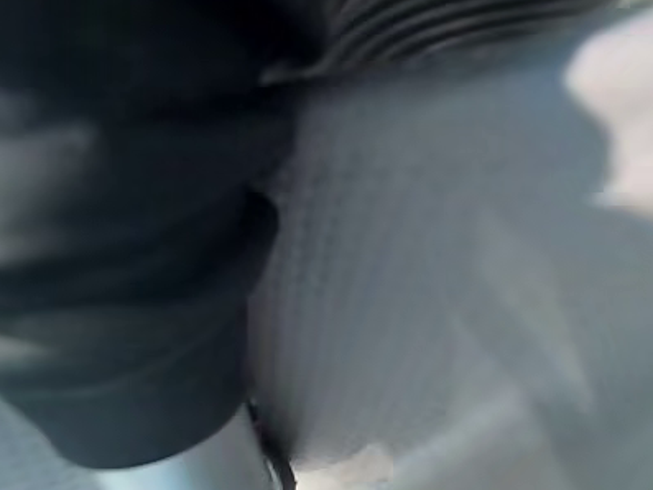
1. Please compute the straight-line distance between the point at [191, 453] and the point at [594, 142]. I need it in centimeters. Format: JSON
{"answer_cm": 8.6}
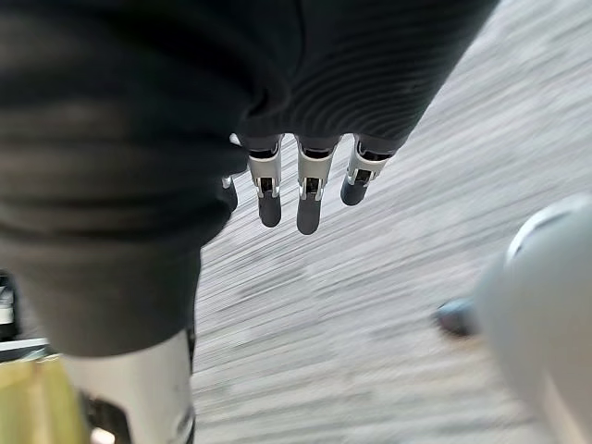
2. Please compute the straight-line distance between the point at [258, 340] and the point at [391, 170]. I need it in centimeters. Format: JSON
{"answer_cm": 49.3}
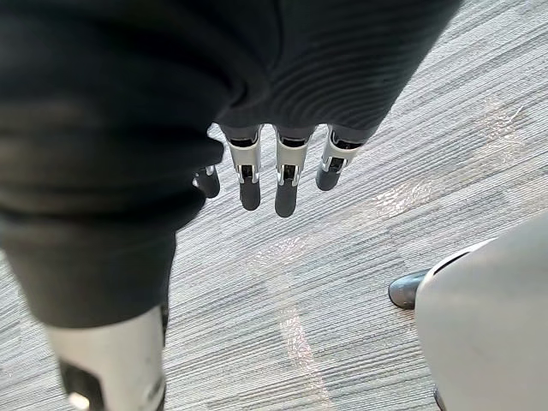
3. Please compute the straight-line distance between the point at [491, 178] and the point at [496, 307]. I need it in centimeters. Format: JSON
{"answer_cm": 43.2}
